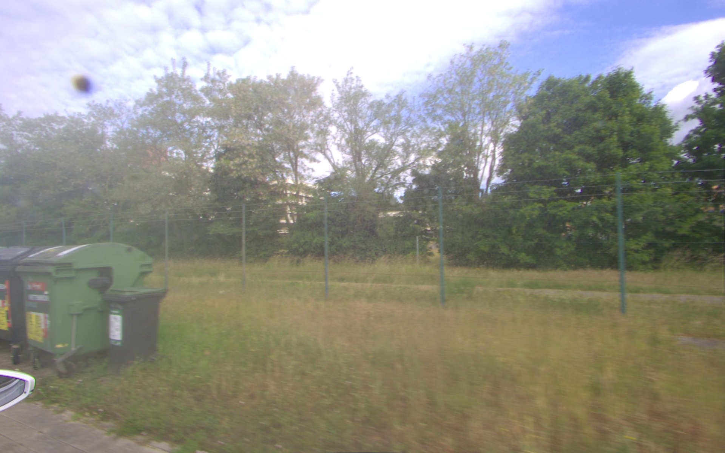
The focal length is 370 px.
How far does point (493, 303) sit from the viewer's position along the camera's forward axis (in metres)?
7.90

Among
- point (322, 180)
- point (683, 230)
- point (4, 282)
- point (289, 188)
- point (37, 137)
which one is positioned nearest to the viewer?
point (4, 282)

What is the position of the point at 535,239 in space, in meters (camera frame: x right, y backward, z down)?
(8.38, -17.99, 0.26)

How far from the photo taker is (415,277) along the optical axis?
14.5 m

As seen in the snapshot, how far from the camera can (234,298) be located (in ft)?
29.8

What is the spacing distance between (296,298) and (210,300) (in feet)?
6.47

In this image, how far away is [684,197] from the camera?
15.5m

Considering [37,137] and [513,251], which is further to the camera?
[37,137]

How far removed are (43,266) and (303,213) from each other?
62.8ft

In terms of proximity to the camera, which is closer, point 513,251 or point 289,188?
point 513,251

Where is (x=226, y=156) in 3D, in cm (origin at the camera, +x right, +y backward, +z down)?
(-852, -2312, -459)

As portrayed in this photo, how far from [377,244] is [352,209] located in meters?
3.22

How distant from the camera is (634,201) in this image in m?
14.9

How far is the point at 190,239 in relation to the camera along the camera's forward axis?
28.8 meters

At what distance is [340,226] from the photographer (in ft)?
79.1

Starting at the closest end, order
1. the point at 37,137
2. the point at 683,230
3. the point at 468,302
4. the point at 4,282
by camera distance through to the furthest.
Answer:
1. the point at 4,282
2. the point at 468,302
3. the point at 683,230
4. the point at 37,137

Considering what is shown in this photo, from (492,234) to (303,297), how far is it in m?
13.3

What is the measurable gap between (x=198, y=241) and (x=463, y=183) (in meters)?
19.8

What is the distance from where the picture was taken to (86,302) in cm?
412

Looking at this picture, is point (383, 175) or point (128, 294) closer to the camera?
point (128, 294)

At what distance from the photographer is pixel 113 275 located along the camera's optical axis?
4.35m

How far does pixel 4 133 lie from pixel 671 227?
52.1 m

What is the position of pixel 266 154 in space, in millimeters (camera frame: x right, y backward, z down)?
(-6148, -23569, -4817)
